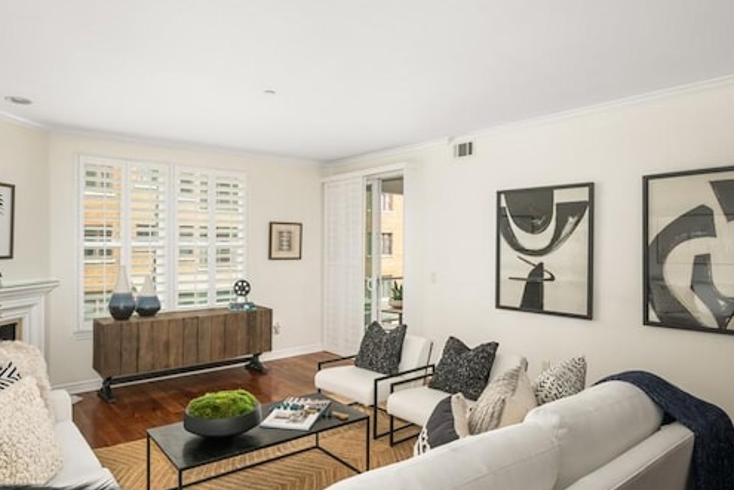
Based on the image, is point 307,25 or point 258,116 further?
point 258,116

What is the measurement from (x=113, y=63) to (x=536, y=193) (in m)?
3.32

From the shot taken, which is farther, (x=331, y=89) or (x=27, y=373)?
(x=331, y=89)

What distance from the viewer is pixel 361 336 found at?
554 cm

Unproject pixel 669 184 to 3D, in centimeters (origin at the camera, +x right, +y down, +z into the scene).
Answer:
(207, -41, 336)

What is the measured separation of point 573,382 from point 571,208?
6.48 ft

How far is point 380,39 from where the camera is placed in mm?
2483

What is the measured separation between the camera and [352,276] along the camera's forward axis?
568 centimetres

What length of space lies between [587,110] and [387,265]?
304 centimetres

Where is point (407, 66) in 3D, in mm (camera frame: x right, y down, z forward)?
(237, -1091, 2866)

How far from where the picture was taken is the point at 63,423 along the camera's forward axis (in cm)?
243

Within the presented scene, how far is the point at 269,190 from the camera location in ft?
18.7

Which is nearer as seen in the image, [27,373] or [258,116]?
[27,373]

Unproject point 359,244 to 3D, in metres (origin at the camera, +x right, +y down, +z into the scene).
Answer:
(-0.10, -0.01, 5.59)

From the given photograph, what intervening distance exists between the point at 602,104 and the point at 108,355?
462 cm

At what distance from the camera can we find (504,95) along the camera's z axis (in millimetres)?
3468

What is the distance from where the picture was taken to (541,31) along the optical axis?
2438mm

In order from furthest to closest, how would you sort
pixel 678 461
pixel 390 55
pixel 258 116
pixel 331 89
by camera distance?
pixel 258 116
pixel 331 89
pixel 390 55
pixel 678 461

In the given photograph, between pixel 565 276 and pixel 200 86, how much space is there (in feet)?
10.4

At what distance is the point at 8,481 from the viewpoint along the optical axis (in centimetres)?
164

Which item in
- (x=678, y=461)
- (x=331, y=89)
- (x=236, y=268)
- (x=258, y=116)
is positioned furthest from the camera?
(x=236, y=268)

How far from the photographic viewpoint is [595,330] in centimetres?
375

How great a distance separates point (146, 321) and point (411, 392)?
2622 millimetres
